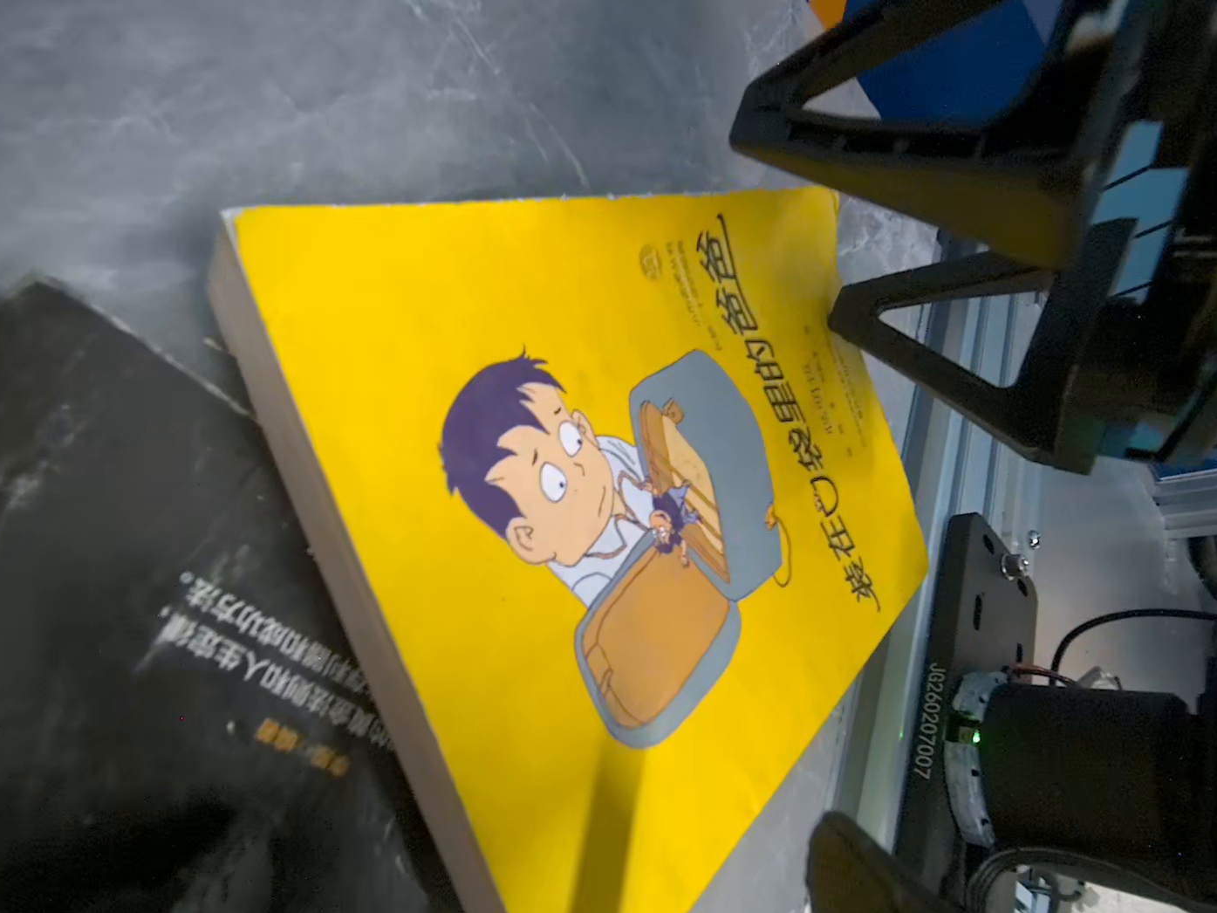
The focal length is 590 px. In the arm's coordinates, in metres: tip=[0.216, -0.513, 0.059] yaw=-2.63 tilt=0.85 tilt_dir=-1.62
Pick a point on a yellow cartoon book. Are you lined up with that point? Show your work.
Yellow cartoon book: pixel (565, 405)
Going straight down, the gripper lands at: (515, 843)
Error right in the image ≈ 0.013 m
Error up in the image ≈ 0.078 m
Image right, in the arm's axes = (cos(yaw), sin(yaw)) = (cos(-2.63), sin(-2.63)) = (-0.872, -0.490)
Image up, in the arm's axes = (-sin(yaw), cos(yaw)) = (0.490, -0.872)
Move = error right × image right + error up × image up = 0.013 × (-0.872, -0.490) + 0.078 × (0.490, -0.872) = (0.027, -0.074) m
New position = tip + move = (0.216, -0.513) + (0.027, -0.074) = (0.243, -0.587) m
Length of the move = √(0.027² + (-0.074)²) = 0.079 m
Lined up (within 0.02 m)? 0.079 ≥ 0.02, so no
